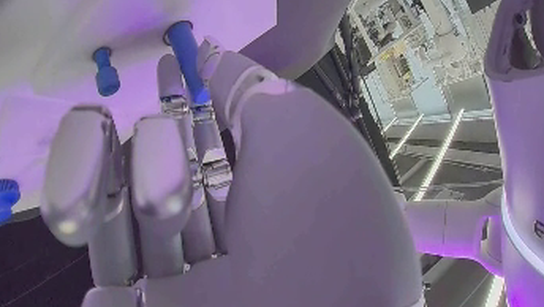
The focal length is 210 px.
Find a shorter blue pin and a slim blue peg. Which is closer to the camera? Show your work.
Shorter blue pin: at (106, 72), depth ~ 9.9 cm
Slim blue peg: at (187, 60), depth ~ 12.8 cm
Compare the depths: 9.9 < 12.8
Answer: shorter blue pin
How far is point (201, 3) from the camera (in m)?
0.13
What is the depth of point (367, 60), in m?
2.97
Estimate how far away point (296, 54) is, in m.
0.41
